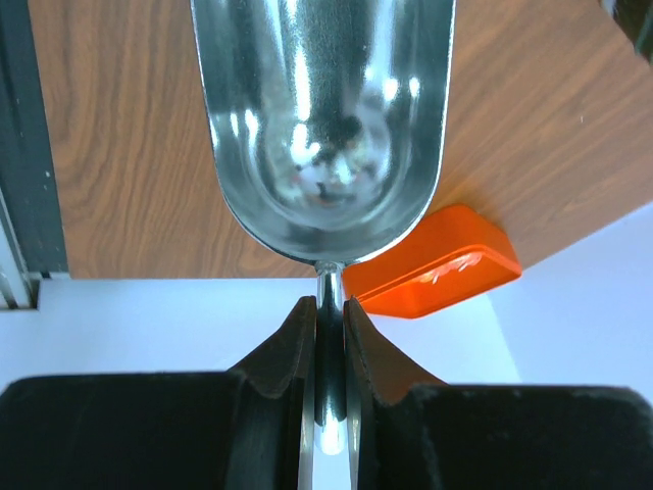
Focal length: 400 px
Relative to the camera, point 363,61 sits at a depth of 102 mm.
The distance from the camera to point 396,181 is 109 mm.
Point 557,329 appears at a camera distance of 681 mm.
